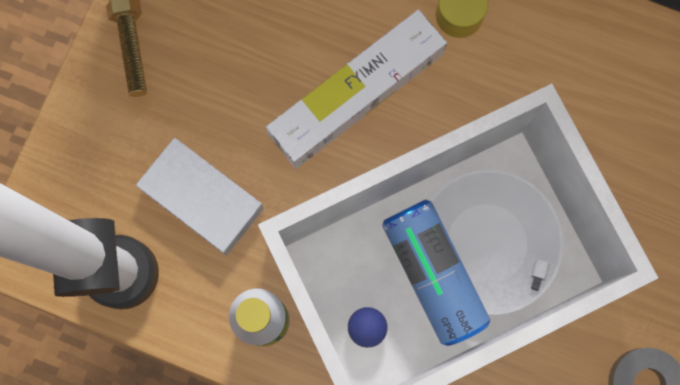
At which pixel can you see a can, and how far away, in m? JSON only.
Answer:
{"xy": [436, 273], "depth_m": 0.882}

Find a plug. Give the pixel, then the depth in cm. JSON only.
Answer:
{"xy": [539, 273], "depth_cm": 93.3}

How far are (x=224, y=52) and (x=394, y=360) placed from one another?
367 mm

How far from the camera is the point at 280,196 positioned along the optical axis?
97.9 cm

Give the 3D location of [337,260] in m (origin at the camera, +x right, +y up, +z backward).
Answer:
(-0.002, -0.069, -0.964)

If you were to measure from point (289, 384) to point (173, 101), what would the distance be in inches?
12.50

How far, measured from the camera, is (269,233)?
0.851 meters

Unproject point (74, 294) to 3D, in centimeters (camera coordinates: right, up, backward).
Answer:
(-22.9, -8.8, -81.7)

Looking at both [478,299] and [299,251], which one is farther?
[299,251]

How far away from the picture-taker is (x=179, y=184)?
3.113 feet

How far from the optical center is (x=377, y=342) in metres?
0.921

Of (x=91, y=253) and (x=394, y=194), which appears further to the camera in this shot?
(x=394, y=194)

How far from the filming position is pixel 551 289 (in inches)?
37.76

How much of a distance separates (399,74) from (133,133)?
0.284 metres

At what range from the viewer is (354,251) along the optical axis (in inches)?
38.02

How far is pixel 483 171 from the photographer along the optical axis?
956 millimetres

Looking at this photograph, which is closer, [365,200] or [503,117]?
[503,117]

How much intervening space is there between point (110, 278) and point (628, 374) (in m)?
0.505

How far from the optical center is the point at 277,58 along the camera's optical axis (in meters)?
1.005
